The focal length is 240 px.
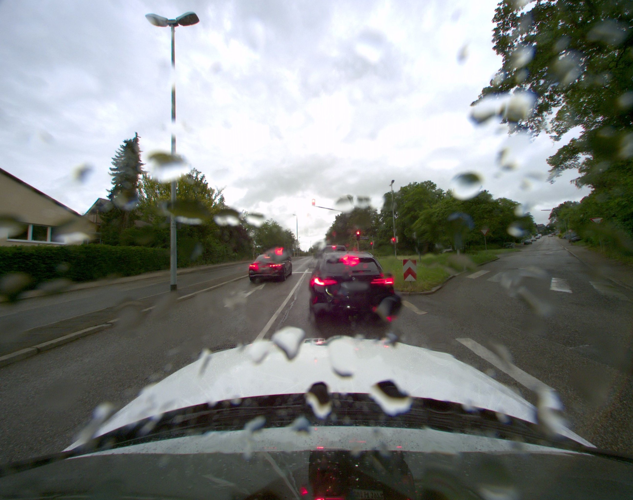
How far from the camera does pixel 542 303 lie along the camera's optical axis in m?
5.88

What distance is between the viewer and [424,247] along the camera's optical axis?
5003cm

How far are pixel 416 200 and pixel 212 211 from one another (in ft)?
116

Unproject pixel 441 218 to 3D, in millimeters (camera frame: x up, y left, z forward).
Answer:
(2286, -9278, 18292)

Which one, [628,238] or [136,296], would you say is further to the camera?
[628,238]

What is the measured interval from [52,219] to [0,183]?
3.56 meters

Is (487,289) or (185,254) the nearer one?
(487,289)

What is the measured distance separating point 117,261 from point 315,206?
15145 millimetres

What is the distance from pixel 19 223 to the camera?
18.2 m

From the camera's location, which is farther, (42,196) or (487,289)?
(42,196)

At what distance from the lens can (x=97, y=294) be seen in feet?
34.3

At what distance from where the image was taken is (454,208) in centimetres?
1788

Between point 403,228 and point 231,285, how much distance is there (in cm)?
4438

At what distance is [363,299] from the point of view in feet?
15.8

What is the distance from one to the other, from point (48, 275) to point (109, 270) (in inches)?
137

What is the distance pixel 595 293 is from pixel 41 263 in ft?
75.8

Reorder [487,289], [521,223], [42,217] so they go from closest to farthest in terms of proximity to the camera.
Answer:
[487,289]
[42,217]
[521,223]

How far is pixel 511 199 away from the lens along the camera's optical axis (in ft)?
190

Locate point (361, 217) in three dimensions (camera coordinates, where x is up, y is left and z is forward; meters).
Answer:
(7.86, -10.46, 60.56)

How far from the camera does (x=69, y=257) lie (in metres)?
13.4

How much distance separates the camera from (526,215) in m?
54.1

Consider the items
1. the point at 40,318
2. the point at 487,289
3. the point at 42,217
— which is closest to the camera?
the point at 40,318

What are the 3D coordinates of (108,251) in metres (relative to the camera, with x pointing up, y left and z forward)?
(-0.17, 14.38, 16.06)
